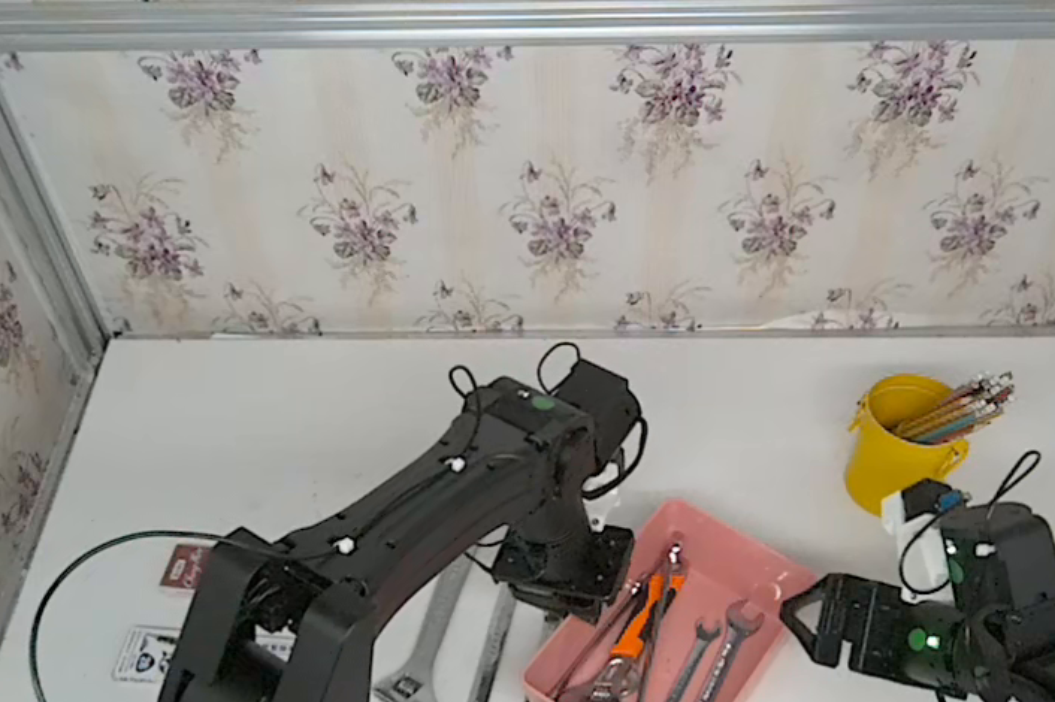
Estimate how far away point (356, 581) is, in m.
0.551
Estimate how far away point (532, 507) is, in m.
0.685
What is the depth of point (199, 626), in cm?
55.1
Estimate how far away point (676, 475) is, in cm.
110.3
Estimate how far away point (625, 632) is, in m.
0.971
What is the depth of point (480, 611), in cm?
100.7
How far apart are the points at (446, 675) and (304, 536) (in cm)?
42.5
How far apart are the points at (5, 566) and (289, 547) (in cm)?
67.7
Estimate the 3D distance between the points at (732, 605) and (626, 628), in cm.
10.5
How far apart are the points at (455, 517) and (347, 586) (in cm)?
8.9
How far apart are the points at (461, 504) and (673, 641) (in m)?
0.417
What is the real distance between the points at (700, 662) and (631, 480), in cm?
24.5
